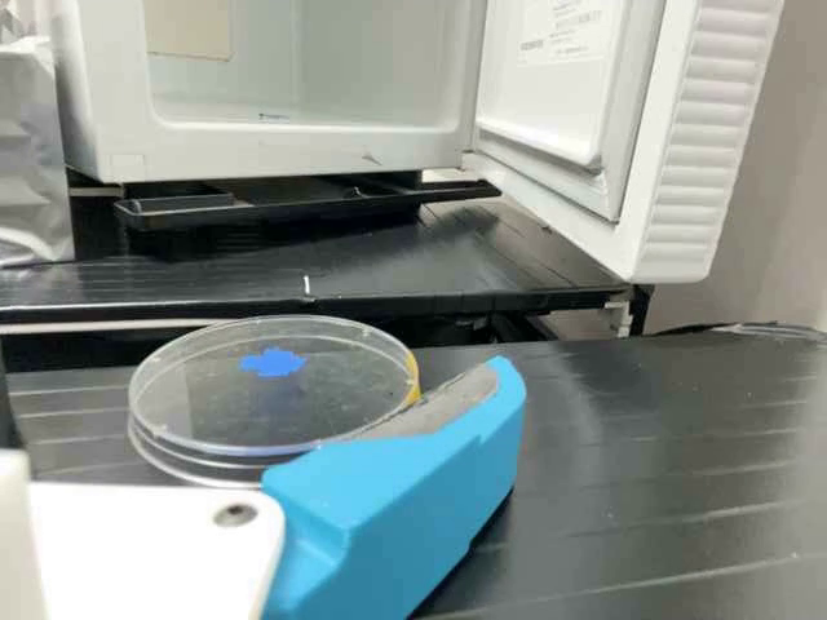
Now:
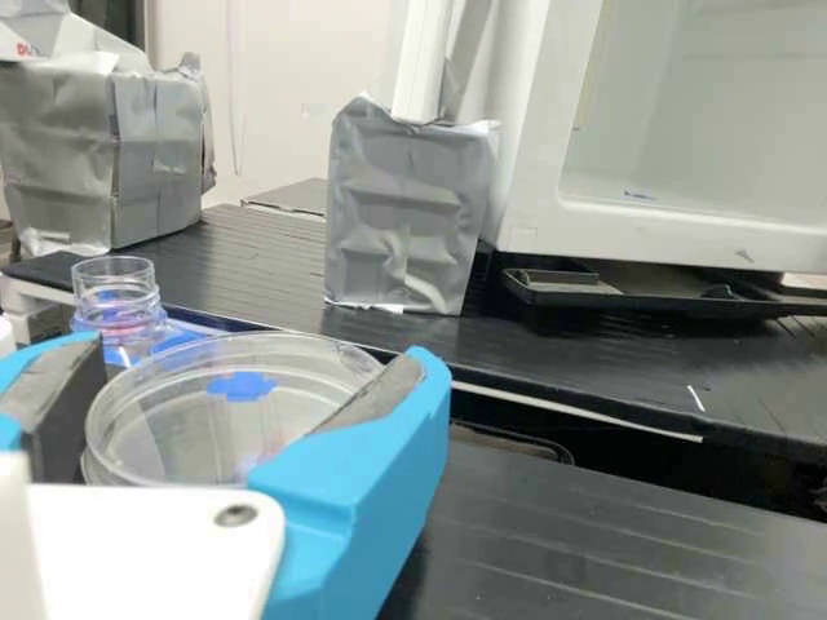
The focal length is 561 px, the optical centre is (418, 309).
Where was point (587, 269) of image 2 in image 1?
[219, 190]
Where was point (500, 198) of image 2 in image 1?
[83, 123]
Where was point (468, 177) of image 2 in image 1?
[26, 102]
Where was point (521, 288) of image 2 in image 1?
[129, 216]
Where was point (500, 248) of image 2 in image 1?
[105, 180]
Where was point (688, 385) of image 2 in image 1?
[305, 276]
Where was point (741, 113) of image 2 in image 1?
[365, 30]
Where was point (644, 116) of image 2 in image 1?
[292, 43]
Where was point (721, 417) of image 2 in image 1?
[323, 295]
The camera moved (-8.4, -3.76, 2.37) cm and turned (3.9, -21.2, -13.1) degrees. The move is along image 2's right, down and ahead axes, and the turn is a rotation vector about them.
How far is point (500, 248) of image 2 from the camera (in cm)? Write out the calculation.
Match in image 1: (105, 180)
Lens distortion: small
Without the rotation = (105, 180) rotated by (-3.9, 21.2, 13.1) degrees = (368, 195)
Disparity in x = 368 − 500 = -132 px
Pixels from centre = 368 − 418 = -50 px
Depth = (focal length × move right − pixels from centre × move ahead) / disparity = (561 × (-8.4) − (-50) × 2.37) / (-132) = (-4712.4 − (-118.5)) / (-132) = -4593.9 / (-132) = 34.8 cm
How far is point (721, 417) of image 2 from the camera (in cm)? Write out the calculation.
Match in image 1: (323, 295)
Lens distortion: small
Without the rotation = (323, 295) rotated by (-3.9, 21.2, 13.1) degrees = (533, 336)
Disparity in x = 533 − 721 = -188 px
Pixels from centre = 533 − 418 = 115 px
Depth = (focal length × move right − pixels from centre × move ahead) / disparity = (561 × (-8.4) − 115 × 2.37) / (-188) = (-4712.4 − 272.55) / (-188) = -4984.95 / (-188) = 26.5 cm
